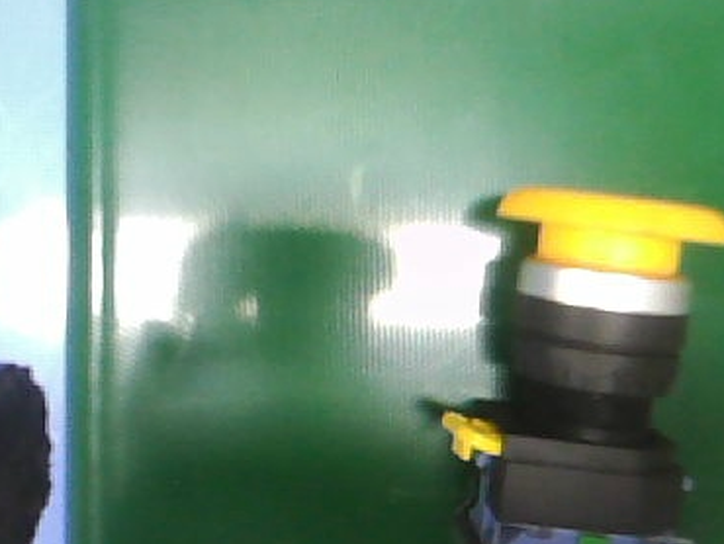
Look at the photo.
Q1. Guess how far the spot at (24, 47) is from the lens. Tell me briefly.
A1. Looks like 241 mm.

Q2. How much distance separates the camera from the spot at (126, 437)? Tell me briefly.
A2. Approximately 180 mm.

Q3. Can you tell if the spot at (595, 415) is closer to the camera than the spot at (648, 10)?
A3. yes

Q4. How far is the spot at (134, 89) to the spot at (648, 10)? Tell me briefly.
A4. roughly 99 mm

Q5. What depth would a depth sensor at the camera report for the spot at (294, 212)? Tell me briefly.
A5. Estimated at 181 mm.

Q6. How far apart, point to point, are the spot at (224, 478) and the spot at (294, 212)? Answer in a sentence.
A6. It comes to 51 mm.

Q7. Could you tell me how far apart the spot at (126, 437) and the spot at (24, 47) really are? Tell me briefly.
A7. approx 112 mm

